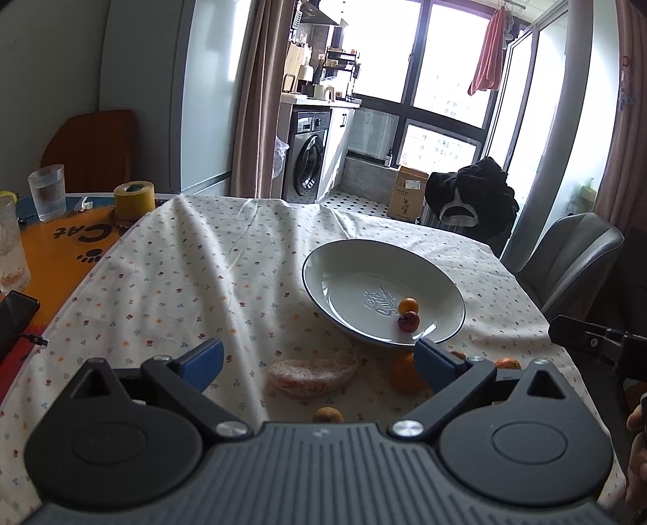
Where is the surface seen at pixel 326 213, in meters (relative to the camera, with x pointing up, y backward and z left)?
(0.108, -0.584, -0.013)

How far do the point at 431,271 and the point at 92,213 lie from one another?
61.3 centimetres

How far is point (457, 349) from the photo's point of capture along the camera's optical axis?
0.331 meters

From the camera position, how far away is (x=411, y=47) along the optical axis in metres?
2.120

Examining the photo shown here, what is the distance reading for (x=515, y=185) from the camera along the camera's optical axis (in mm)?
1525

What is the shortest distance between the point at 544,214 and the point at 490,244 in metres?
0.315

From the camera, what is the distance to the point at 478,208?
1.150m

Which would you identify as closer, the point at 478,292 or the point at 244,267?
the point at 244,267

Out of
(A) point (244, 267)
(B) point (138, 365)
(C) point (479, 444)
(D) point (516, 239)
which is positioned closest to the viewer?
(C) point (479, 444)

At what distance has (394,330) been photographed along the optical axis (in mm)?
332

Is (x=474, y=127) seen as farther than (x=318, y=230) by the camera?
Yes

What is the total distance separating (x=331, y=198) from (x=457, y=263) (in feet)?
7.307

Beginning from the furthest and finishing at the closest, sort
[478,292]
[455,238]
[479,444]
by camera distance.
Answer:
[455,238] > [478,292] > [479,444]

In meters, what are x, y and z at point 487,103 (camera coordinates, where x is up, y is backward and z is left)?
(1.498, -2.109, -1.523)

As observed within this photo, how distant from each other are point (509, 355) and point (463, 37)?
2832 mm

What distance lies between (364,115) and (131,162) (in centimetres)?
234.6

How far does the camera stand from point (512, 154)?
158.1 cm

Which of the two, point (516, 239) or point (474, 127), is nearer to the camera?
point (516, 239)

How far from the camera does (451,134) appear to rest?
2407 mm

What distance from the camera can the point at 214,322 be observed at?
0.299 m

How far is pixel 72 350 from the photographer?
221 mm

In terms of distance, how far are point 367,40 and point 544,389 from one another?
313.3 cm

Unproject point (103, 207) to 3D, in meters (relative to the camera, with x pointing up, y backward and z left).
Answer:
(0.123, -0.480, 0.433)
